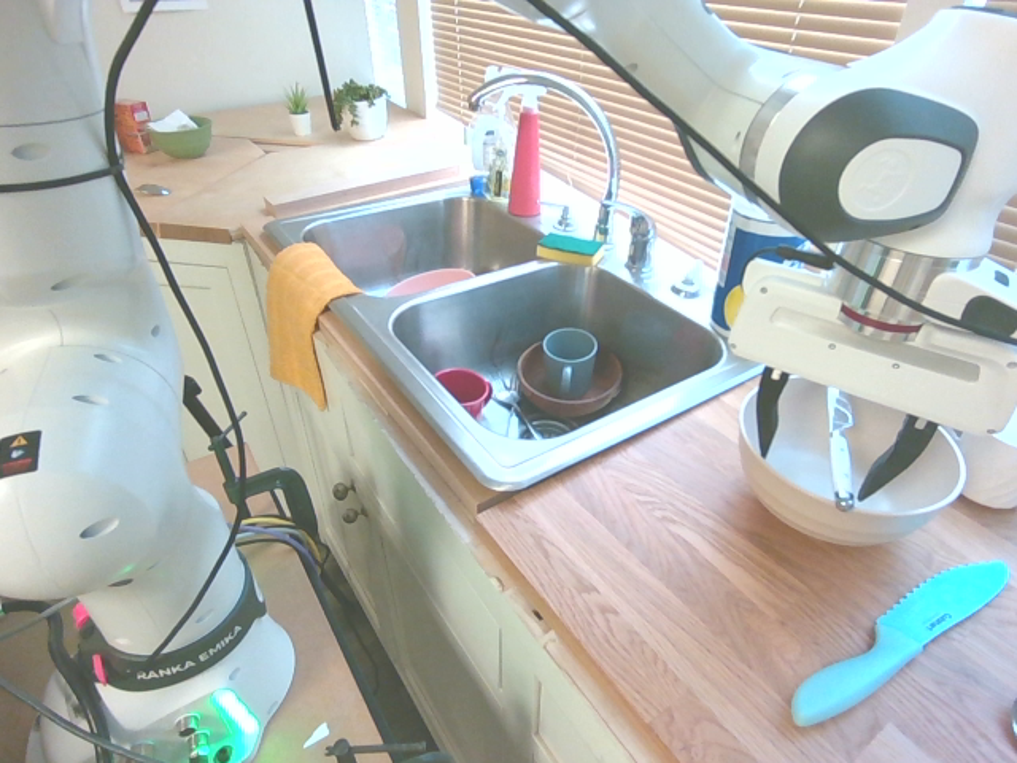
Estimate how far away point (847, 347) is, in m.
0.464
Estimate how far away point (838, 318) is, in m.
0.461
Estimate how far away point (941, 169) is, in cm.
33.7
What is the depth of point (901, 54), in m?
0.339
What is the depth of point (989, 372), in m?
0.420
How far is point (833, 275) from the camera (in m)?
0.447
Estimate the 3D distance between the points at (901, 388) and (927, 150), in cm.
18.9
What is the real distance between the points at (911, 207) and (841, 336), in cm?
13.6
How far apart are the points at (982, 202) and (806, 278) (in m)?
0.117
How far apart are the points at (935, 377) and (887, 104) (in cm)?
20.9
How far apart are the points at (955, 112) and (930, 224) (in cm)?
7.0
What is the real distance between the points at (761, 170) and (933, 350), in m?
0.191
